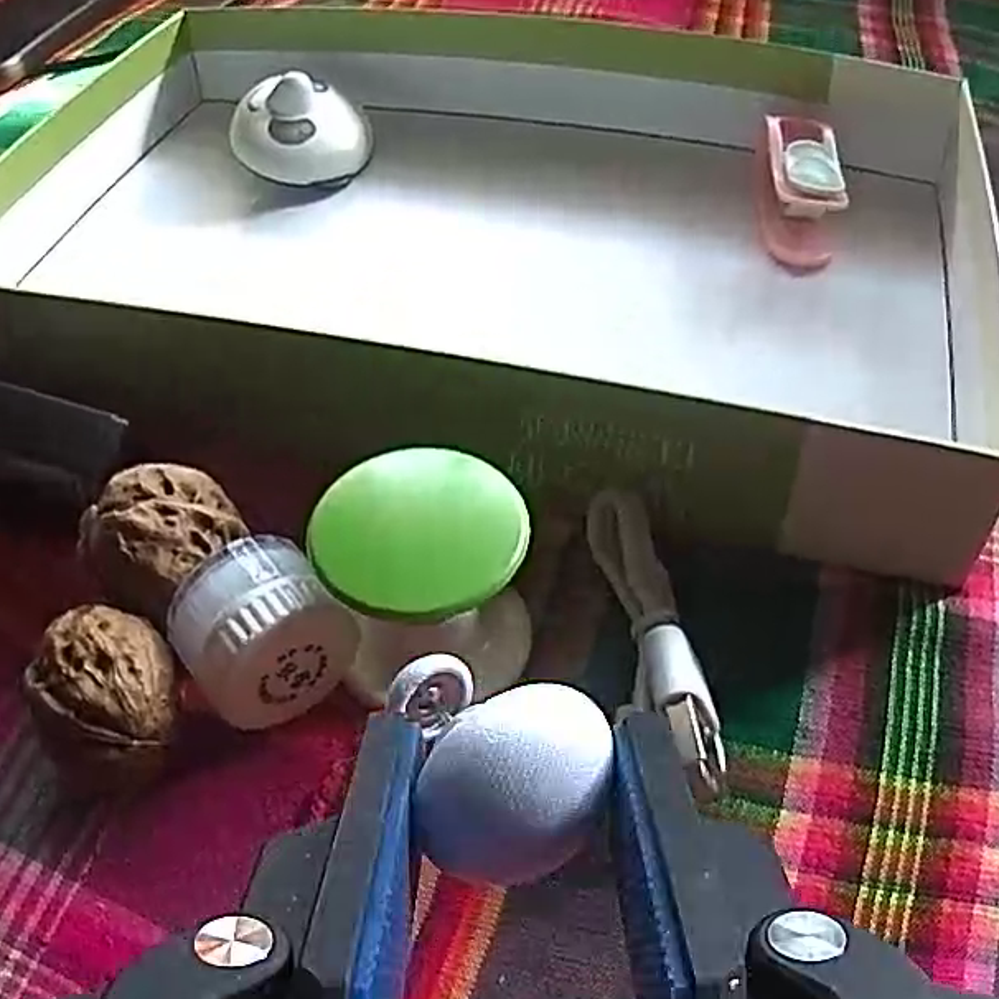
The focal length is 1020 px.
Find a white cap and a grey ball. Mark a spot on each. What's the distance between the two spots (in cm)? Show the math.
White cap: at (261, 630), depth ≈ 14.5 cm
Grey ball: at (516, 783), depth ≈ 10.6 cm
Offset in the image plane ≈ 3.9 cm
Depth offset = 14.5 − 10.6 = 3.9 cm
Distance = √(offset in the image plane² + depth offset²) = √(3.9² + 3.9²) = 5.5 cm
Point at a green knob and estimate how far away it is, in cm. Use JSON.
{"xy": [417, 536], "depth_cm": 15.0}
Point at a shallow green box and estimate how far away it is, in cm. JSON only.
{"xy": [348, 358], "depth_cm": 17.7}
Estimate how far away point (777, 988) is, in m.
0.07
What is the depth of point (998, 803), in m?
0.15
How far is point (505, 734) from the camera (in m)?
0.11
